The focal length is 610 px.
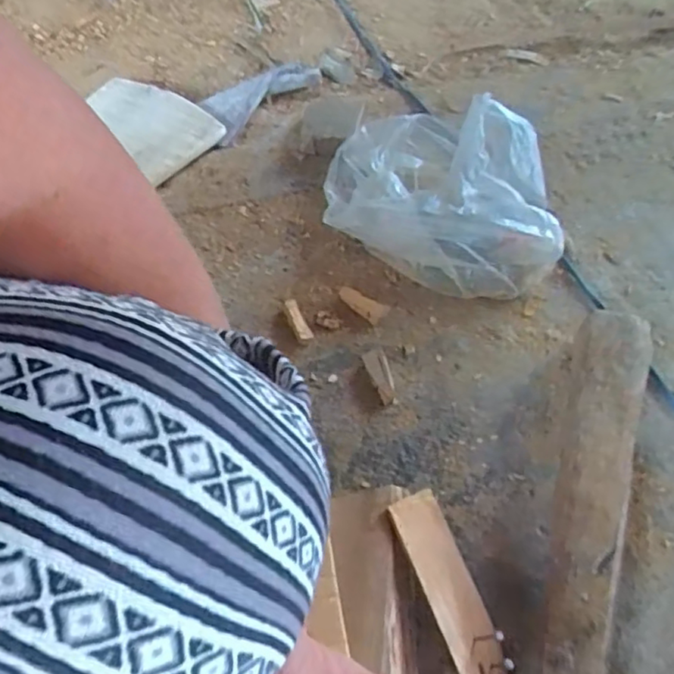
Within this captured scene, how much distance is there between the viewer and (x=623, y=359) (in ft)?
1.591

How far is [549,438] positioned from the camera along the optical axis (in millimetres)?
507

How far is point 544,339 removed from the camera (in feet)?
1.807

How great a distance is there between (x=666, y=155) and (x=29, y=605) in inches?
30.44

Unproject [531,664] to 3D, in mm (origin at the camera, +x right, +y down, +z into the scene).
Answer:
(134, 226, 419)

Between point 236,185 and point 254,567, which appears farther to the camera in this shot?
point 236,185

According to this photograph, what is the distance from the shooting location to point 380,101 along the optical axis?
72.5cm

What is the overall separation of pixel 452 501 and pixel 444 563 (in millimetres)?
55

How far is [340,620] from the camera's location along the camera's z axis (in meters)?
0.382

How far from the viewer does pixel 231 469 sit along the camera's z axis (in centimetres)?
12.3

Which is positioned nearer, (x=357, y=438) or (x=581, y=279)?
(x=357, y=438)

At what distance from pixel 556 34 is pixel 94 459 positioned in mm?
913

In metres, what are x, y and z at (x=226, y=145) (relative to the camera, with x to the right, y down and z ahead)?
(-0.123, -0.214, 0.680)

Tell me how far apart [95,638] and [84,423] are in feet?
0.120

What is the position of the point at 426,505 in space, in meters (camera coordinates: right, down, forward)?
(0.066, 0.125, 0.450)

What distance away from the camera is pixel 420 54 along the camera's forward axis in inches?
30.79

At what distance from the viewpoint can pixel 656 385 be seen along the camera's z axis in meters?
0.526

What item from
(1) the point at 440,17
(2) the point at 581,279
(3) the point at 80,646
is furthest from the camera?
(1) the point at 440,17

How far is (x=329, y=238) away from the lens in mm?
607

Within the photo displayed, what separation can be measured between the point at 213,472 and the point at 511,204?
49.9 centimetres

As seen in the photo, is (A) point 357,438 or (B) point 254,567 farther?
(A) point 357,438

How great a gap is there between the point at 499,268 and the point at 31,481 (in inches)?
19.87

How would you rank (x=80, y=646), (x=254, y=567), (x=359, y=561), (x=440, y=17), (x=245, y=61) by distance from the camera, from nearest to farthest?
(x=80, y=646), (x=254, y=567), (x=359, y=561), (x=245, y=61), (x=440, y=17)
